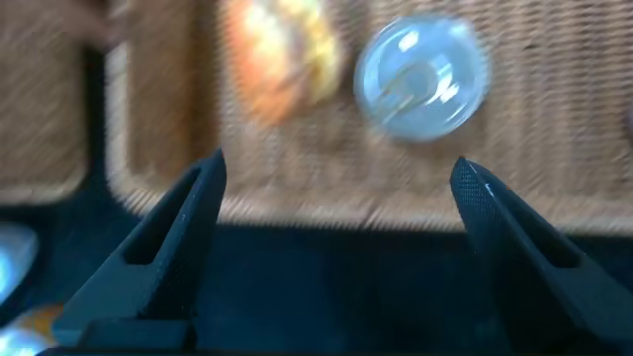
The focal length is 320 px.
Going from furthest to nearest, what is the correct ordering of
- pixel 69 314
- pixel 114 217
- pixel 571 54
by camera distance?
pixel 114 217, pixel 571 54, pixel 69 314

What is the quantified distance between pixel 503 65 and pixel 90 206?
312 mm

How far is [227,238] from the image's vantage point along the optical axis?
23.3cm

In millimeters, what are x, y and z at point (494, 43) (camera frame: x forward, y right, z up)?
(206, 116, 89)

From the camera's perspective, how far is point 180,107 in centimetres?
21.3

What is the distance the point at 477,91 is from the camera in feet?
0.551

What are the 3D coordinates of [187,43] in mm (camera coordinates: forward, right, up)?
(218, -86, 94)

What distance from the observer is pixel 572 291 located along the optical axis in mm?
72

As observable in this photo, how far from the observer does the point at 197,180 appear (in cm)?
10.7

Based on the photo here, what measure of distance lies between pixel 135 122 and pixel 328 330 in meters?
0.181

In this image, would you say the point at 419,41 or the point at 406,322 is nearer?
the point at 419,41

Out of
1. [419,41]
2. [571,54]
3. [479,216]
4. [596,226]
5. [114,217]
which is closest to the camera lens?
[479,216]

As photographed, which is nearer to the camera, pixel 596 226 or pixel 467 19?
pixel 596 226

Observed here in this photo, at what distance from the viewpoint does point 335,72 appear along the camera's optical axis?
6.77 inches

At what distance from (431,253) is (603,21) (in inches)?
7.05

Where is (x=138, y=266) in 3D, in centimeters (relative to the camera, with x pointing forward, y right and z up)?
(7.8, -4.3, -2.1)

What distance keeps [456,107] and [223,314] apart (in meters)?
0.208

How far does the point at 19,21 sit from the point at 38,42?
0.046 ft

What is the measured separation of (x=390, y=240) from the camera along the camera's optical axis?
22.0 centimetres

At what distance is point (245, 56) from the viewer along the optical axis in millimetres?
146

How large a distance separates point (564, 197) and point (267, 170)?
194 millimetres

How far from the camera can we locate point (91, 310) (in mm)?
67

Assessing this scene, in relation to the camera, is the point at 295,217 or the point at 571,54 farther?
the point at 571,54
